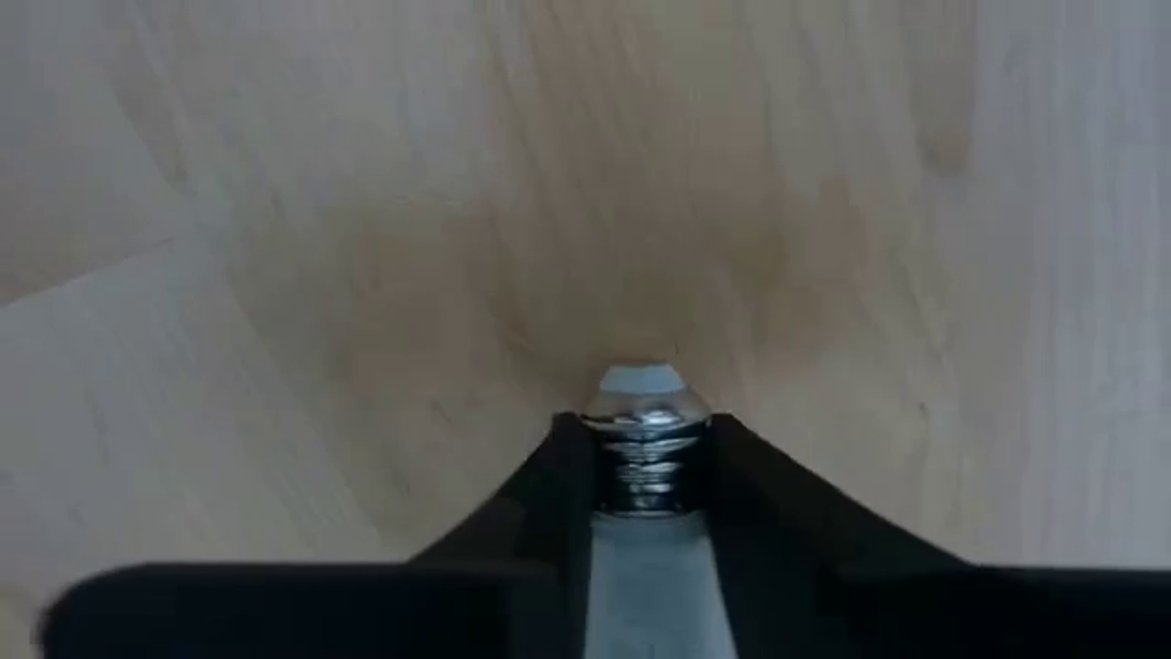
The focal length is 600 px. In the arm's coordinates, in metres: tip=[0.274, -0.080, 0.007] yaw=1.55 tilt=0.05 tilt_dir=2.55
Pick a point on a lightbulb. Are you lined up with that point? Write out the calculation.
Lightbulb: at (644, 431)
Where the gripper would land: (647, 431)
Error right in the image: about -0.002 m
Error up in the image: about 0.005 m
Image right, in the arm's axes = (cos(yaw), sin(yaw)) = (cos(1.55), sin(1.55)) = (0.021, 1.000)
Image up, in the arm's axes = (-sin(yaw), cos(yaw)) = (-1.000, 0.021)
Move = error right * image right + error up * image up = -0.002 * (0.021, 1.000) + 0.005 * (-1.000, 0.021) = (-0.005, -0.002) m
Target = tip + move = (0.274, -0.080) + (-0.005, -0.002) = (0.269, -0.082) m
Distance to move = sqrt((-0.005)^2 + (-0.002)^2) = 0.005 m
Lined up (within 0.02 m)? 0.005 < 0.02, so yes
